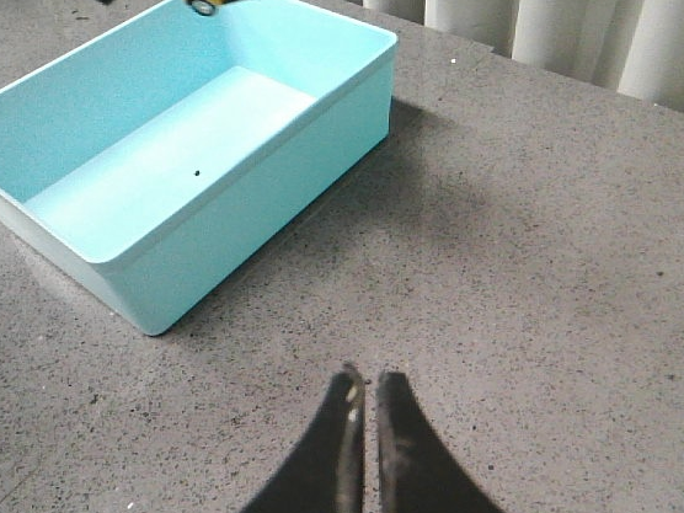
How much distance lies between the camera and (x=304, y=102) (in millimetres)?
634

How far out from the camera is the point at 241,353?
1.456ft

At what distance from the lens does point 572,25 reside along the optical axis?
0.61 metres

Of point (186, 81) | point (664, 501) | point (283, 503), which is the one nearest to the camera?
point (283, 503)

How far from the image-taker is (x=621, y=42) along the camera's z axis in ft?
1.95

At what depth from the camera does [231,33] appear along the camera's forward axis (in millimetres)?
661

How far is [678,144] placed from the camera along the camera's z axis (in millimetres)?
552

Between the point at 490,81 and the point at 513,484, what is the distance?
0.43 meters

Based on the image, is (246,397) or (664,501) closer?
(664,501)

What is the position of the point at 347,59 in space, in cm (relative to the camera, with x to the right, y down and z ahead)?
(0.5, -18.7, 57.3)

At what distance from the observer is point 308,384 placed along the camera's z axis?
1.385ft

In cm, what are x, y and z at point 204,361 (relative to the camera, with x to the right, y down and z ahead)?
(-9.9, 7.6, 44.2)

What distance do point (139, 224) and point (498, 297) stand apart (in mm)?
316

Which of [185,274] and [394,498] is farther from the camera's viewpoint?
[185,274]

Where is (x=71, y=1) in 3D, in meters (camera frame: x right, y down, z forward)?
(-0.374, -0.354, 0.855)

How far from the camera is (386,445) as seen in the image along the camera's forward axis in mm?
85

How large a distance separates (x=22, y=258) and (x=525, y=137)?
18.46 inches

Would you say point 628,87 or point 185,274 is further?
point 628,87

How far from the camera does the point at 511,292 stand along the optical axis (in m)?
0.46

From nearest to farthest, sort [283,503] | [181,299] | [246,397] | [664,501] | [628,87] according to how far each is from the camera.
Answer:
1. [283,503]
2. [664,501]
3. [246,397]
4. [181,299]
5. [628,87]

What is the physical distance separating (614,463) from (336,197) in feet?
1.00

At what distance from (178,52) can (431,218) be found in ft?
1.09

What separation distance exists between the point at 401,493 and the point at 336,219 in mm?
459
